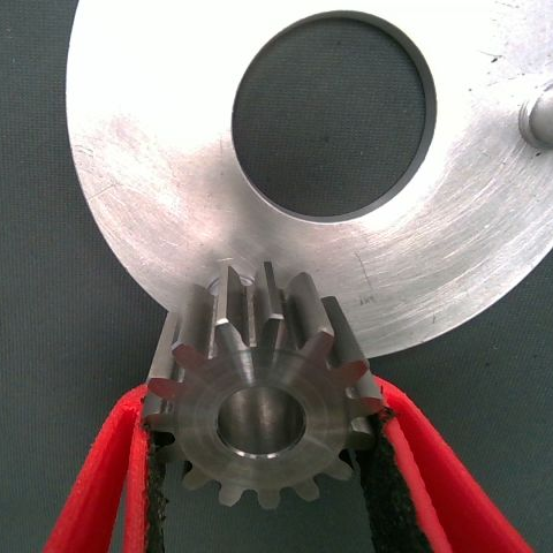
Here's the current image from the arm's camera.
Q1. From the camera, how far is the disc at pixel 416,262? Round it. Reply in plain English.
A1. From where the picture was taken, the disc at pixel 416,262 is about 12 cm away.

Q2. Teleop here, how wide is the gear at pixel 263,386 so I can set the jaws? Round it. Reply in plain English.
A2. Edge to edge, the gear at pixel 263,386 spans 4 cm.

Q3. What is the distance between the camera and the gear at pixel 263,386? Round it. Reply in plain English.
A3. The gear at pixel 263,386 has a depth from the camera of 7 cm.

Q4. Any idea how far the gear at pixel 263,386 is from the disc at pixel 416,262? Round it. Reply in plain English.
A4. The Euclidean distance from the gear at pixel 263,386 to the disc at pixel 416,262 measures 7 cm.

